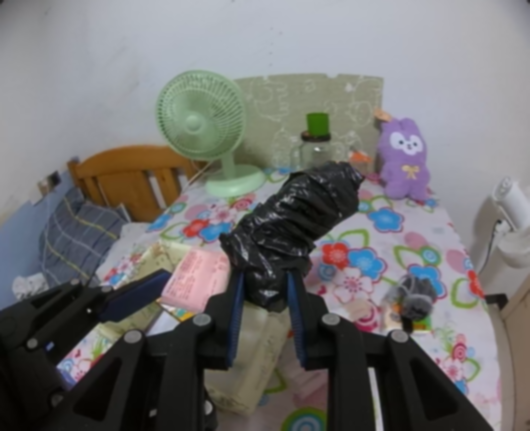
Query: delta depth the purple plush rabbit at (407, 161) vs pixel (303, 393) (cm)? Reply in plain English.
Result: Something like 25.4 cm.
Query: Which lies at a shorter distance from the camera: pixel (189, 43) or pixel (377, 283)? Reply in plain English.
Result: That would be pixel (377, 283).
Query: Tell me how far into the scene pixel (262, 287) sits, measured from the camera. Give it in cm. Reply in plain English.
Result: 11.1 cm or so.
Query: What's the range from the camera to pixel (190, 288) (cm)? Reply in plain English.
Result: I'd estimate 13.7 cm.
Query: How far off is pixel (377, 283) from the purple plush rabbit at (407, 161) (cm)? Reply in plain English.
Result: The distance is about 31.7 cm.
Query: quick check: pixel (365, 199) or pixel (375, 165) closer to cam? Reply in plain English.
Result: Should be pixel (365, 199).
